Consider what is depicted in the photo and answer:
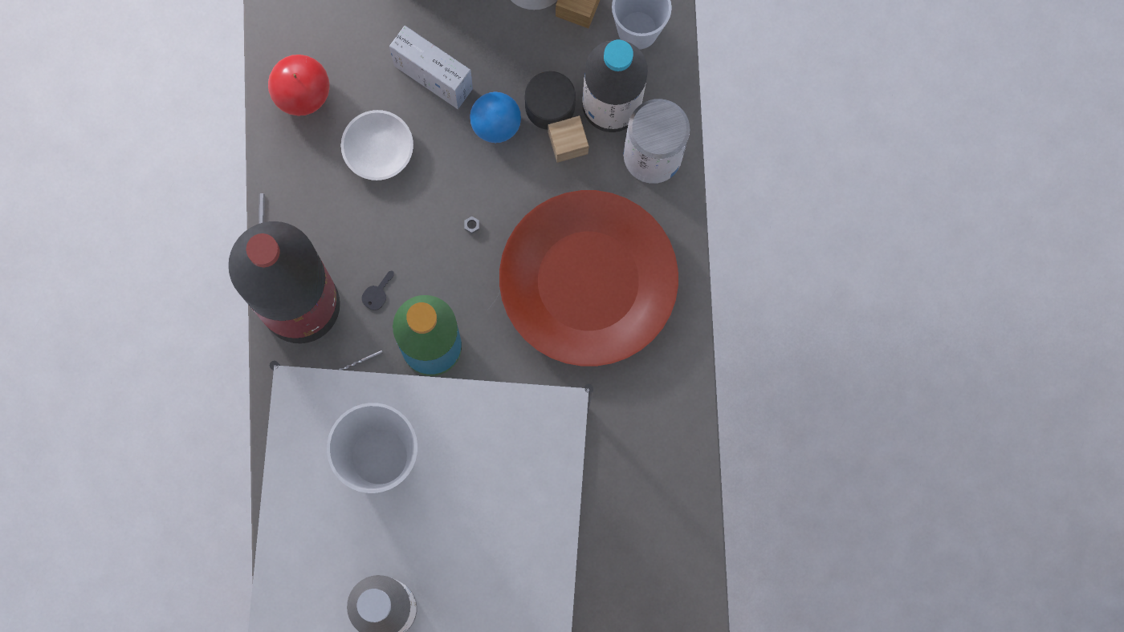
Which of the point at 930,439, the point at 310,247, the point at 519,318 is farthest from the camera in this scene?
the point at 930,439

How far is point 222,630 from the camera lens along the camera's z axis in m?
2.91

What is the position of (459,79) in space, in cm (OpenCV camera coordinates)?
(-11.2, -25.8, 216.2)

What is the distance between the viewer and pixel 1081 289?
9.886ft

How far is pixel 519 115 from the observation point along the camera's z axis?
219.8 centimetres

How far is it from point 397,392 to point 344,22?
0.49 meters

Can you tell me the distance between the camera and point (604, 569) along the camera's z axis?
215.2 centimetres

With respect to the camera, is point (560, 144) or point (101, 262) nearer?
point (560, 144)

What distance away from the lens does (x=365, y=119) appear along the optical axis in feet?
7.28

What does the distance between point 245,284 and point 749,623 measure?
4.073 ft

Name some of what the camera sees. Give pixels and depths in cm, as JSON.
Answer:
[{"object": "bottle", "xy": [613, 84], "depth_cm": 208.3}, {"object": "box", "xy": [431, 66], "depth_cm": 216.4}]

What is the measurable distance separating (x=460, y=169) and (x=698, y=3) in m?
0.97

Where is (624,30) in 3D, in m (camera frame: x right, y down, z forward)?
(0.068, -0.313, 2.171)

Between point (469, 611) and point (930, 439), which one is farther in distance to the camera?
point (930, 439)

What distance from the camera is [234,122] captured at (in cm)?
304.0

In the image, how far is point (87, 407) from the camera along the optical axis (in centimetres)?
296.5

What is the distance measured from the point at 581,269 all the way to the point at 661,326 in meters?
0.11

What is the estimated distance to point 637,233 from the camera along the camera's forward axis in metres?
2.20
